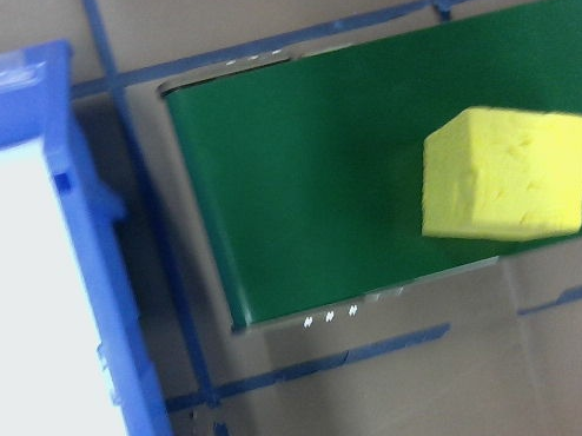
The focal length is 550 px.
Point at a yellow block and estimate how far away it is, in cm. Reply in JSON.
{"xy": [504, 172], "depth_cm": 27.4}
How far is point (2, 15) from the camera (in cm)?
37.5
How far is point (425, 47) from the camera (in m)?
0.32
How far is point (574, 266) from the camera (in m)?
0.40
